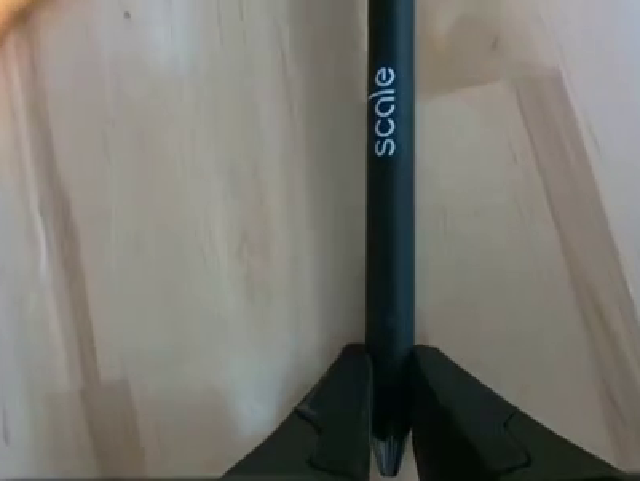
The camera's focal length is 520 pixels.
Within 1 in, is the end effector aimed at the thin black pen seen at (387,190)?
No
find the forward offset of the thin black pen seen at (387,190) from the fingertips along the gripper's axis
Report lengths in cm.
0.6 cm
